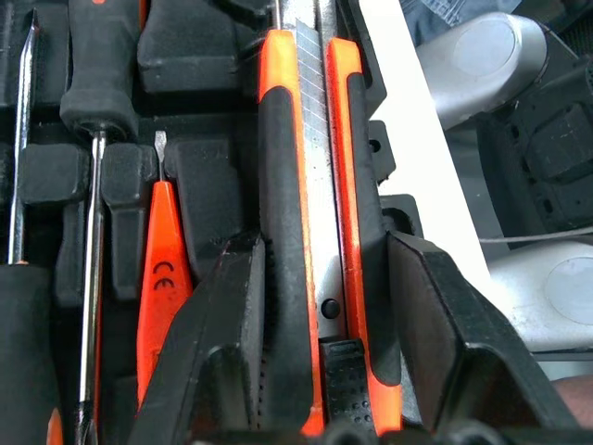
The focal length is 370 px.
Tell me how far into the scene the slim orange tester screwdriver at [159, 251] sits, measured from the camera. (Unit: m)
0.107 metres.

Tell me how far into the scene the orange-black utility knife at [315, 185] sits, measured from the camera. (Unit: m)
0.114 metres.

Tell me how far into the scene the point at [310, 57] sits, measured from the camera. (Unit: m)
0.124 metres.

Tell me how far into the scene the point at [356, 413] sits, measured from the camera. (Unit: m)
0.092 metres.

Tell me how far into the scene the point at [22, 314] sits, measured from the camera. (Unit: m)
0.096 metres.

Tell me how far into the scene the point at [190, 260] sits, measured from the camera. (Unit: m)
0.106 metres.

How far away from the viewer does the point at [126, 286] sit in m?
0.106 metres.

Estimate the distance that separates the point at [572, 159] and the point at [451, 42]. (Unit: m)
0.154 metres.

